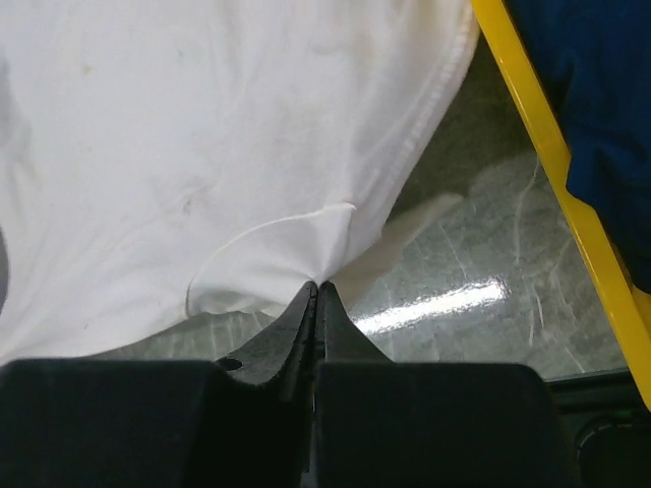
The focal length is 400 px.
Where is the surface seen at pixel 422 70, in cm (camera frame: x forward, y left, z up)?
(20.8, -4.7, 9.0)

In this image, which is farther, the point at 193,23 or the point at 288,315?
the point at 193,23

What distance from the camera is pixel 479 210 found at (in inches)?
10.16

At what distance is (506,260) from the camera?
25.6 centimetres

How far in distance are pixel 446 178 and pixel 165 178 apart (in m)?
0.27

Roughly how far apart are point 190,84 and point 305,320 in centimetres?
32.9

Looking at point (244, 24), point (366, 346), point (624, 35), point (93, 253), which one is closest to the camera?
point (366, 346)

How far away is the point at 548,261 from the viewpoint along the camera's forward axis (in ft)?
0.80

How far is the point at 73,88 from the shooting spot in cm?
46.0

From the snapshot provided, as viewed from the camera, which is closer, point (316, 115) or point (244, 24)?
point (316, 115)

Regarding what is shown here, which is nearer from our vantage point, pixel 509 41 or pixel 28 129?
pixel 509 41

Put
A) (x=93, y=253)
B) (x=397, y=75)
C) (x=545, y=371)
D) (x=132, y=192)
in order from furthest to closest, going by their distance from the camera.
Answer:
(x=93, y=253)
(x=132, y=192)
(x=545, y=371)
(x=397, y=75)

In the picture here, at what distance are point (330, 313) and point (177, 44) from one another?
0.35 metres

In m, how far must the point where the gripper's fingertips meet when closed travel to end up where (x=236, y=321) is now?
0.27

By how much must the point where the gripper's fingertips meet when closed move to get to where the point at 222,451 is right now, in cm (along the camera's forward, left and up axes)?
(-11.1, 0.6, -0.2)

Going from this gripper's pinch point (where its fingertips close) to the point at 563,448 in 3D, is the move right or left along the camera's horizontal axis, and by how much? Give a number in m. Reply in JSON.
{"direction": "right", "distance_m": 0.023}

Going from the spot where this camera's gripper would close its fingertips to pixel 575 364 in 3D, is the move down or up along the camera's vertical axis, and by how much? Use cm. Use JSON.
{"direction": "down", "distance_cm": 5.8}

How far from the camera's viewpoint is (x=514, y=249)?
252 millimetres

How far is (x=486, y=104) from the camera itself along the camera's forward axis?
24.3 centimetres

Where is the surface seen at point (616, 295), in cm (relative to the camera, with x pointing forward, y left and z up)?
(17.6, -12.6, -2.4)

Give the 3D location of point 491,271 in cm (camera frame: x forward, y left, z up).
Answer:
(26.2, -10.4, -2.0)

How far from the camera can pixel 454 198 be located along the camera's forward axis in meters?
0.27

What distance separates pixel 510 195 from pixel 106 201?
0.42 meters

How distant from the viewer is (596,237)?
175mm

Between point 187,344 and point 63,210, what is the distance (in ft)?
0.78

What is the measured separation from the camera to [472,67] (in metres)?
0.24

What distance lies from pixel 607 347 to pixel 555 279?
4.9 centimetres
